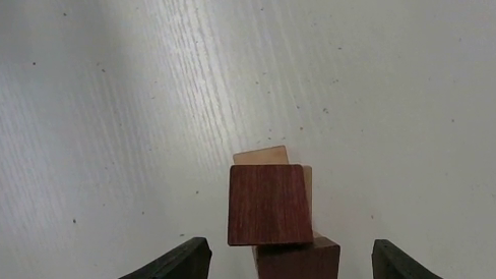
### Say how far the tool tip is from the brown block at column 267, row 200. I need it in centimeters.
2.0 cm

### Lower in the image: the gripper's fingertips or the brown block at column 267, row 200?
the gripper's fingertips

